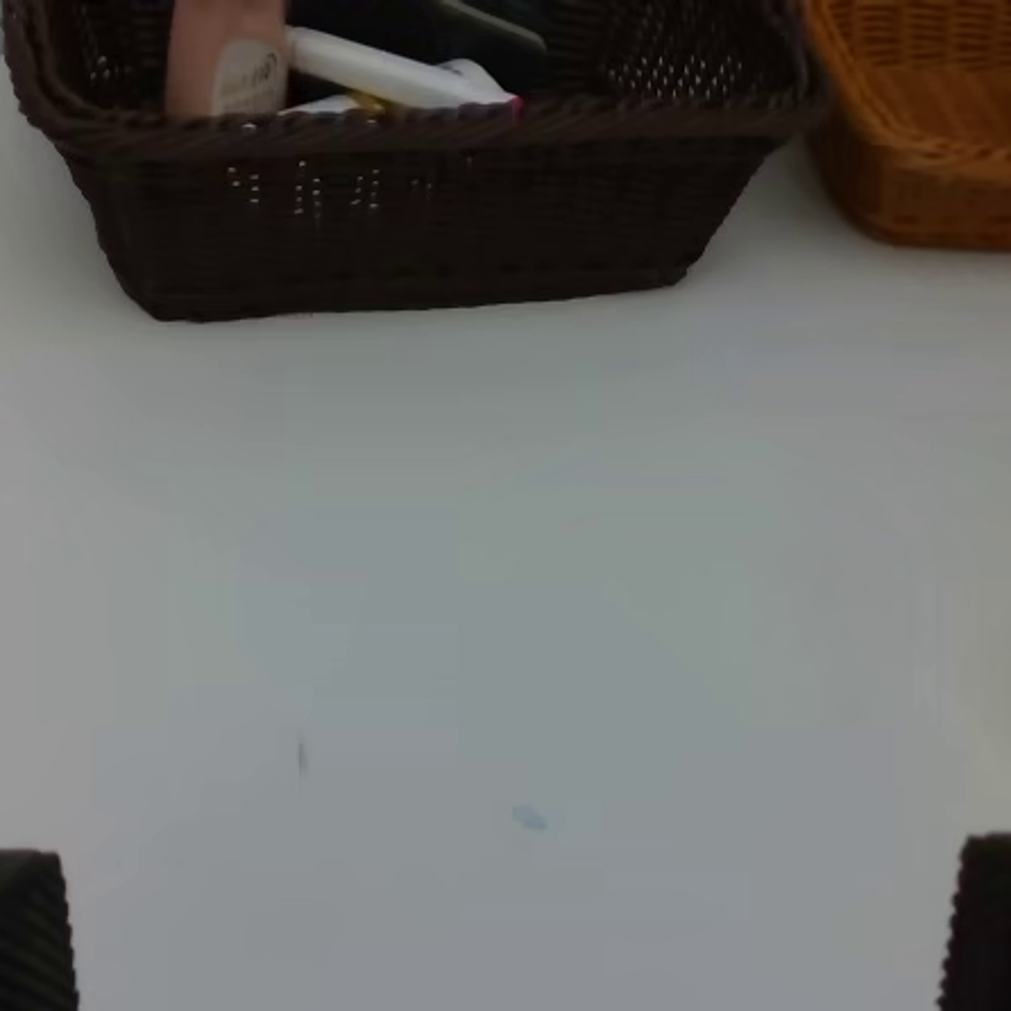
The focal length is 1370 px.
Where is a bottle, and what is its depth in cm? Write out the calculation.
Pixel: (227, 44)
Opposite edges: (168, 58), (286, 58)
Apparent size = 286 - 168 = 118 px
Real size: about 4.5 cm
Depth = focal length * real size / apparent size = 1370 * 4.5 / 118 = 52.2 cm
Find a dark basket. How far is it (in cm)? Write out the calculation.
Pixel: (601, 191)
Opposite edges: (66, 159), (762, 159)
Apparent size = 762 - 66 = 696 px
Real size: about 25.4 cm
Depth = focal length * real size / apparent size = 1370 * 25.4 / 696 = 50.0 cm
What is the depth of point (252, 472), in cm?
49.4
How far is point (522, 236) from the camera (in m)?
0.53
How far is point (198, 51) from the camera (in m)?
0.52
